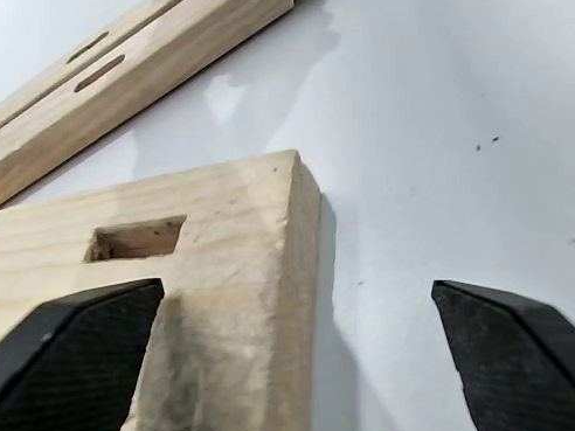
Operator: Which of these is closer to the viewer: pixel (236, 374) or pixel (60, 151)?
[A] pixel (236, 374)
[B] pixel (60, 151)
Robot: [A]
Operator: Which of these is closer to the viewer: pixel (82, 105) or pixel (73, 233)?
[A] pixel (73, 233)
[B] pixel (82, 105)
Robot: [A]
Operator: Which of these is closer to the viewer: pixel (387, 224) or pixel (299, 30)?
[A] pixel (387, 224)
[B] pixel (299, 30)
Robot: [A]
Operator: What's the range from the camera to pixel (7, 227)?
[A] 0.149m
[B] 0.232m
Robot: [A]
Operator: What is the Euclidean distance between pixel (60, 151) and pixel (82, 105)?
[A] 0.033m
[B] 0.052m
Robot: [A]
